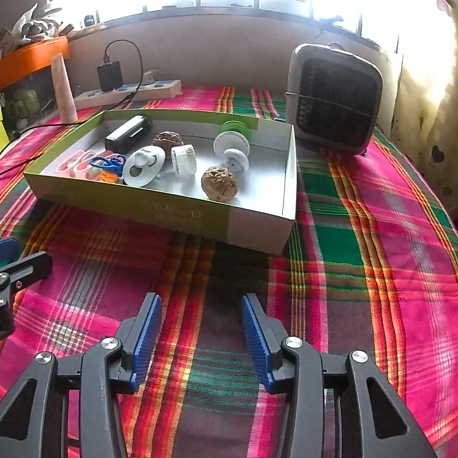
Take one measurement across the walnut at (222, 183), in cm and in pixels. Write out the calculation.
Real size ≈ 2.6 cm
Opposite edges: (201, 183), (236, 183)
Size in pixels = 236 - 201 = 35 px
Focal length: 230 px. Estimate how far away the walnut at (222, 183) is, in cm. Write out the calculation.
Distance from the camera = focal length × real size / size in pixels = 230 × 2.6 / 35 = 17.1 cm
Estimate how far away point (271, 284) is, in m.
0.132
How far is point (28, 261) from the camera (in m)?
0.120
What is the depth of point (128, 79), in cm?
48.3
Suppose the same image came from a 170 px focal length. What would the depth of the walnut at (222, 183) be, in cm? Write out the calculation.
Distance from the camera = focal length × real size / size in pixels = 170 × 2.6 / 35 = 12.6 cm
